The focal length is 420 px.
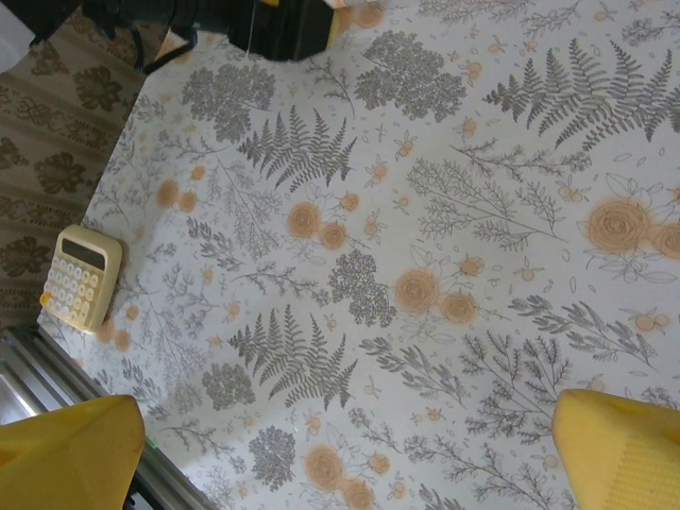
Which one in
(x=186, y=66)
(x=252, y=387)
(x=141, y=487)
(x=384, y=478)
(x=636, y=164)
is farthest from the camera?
(x=186, y=66)

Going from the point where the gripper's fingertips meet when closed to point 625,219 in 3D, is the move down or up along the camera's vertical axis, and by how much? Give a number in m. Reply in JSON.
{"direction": "up", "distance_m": 0.064}

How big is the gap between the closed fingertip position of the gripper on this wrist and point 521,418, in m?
0.30

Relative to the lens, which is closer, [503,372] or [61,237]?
[503,372]

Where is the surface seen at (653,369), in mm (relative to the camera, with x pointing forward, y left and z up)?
(307, -233, -86)

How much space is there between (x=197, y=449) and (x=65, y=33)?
575 mm

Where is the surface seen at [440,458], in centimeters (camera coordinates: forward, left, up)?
(35.9, -8.5, -17.8)

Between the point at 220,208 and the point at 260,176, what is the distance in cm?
6.7

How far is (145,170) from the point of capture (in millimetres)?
574

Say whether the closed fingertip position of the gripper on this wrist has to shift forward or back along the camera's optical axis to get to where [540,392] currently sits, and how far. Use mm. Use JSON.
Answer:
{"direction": "forward", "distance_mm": 243}

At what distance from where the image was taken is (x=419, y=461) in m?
0.37

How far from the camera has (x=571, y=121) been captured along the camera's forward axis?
357 millimetres

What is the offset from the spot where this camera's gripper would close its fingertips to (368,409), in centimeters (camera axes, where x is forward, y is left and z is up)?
(29.9, -2.3, -11.1)

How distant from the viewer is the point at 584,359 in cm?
32.6

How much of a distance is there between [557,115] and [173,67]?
502 mm

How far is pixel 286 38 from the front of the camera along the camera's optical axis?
0.36 m

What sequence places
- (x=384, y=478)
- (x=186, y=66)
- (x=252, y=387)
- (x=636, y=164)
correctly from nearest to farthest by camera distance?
(x=636, y=164), (x=384, y=478), (x=252, y=387), (x=186, y=66)

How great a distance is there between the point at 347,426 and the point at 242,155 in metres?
0.33

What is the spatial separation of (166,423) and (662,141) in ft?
1.88

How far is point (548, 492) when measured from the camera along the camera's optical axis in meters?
0.32

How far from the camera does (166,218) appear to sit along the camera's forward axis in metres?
0.54

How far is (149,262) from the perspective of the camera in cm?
54.4

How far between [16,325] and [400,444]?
65.3 cm

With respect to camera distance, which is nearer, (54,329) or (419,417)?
(419,417)

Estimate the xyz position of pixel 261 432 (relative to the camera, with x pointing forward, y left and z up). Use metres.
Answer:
(0.436, 0.086, -0.188)

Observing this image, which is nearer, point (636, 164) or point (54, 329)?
point (636, 164)

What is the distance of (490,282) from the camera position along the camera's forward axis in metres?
0.36
